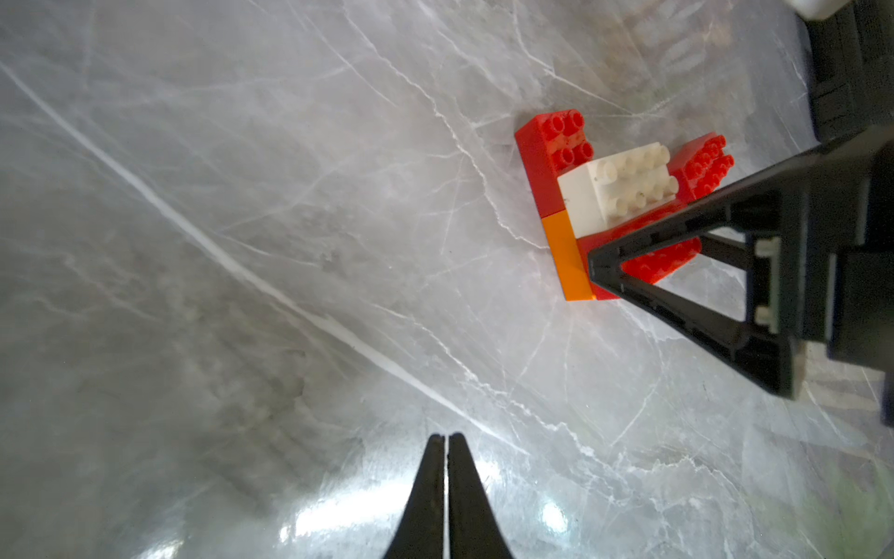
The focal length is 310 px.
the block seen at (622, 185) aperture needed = 3.1 cm
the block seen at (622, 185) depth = 15.7 cm
